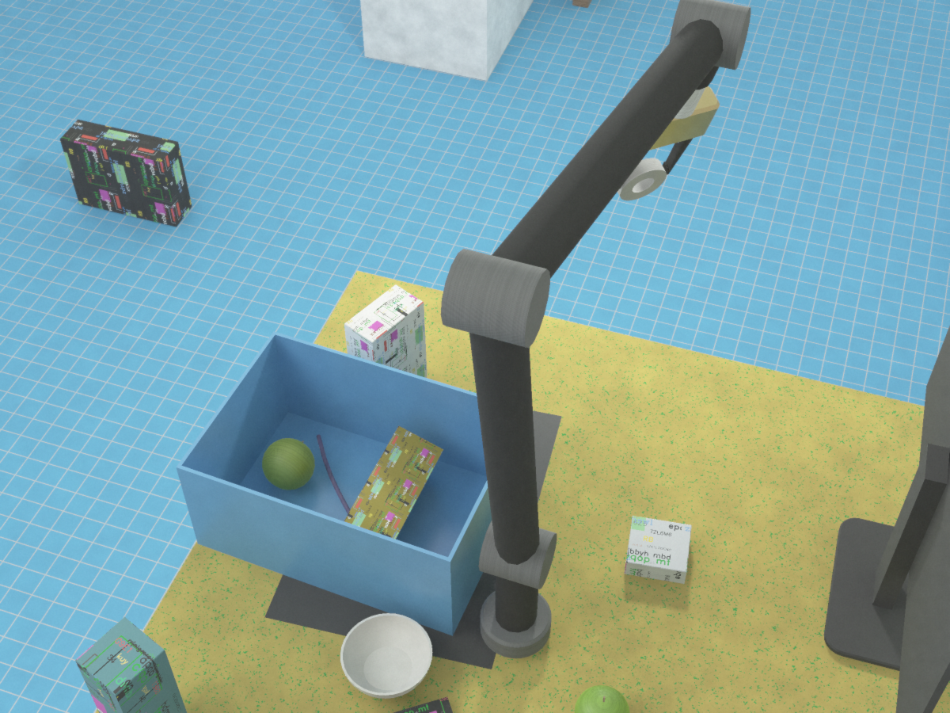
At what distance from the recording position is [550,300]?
321.1 cm

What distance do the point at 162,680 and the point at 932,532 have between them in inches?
35.64

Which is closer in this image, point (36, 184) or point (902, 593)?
point (902, 593)

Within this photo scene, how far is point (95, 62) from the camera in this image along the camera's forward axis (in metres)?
3.926

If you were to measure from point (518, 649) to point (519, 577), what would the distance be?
0.491 ft

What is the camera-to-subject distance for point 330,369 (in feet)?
5.882

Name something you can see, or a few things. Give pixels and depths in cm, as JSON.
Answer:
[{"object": "box", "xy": [658, 550], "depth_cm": 170.8}]

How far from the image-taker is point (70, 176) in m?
3.554

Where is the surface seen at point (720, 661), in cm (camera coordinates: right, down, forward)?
(31.2, 38.8, 162.7)

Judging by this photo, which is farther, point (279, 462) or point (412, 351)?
point (412, 351)

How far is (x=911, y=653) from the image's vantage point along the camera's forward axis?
4.792 feet

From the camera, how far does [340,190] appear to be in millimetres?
3507

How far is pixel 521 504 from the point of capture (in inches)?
54.00

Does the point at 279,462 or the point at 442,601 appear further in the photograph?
the point at 279,462

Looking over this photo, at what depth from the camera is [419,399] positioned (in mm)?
1761

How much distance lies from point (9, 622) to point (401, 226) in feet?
4.646

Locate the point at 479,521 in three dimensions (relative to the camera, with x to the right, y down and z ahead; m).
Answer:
(0.005, 0.209, 1.613)

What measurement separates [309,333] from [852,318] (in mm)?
1341
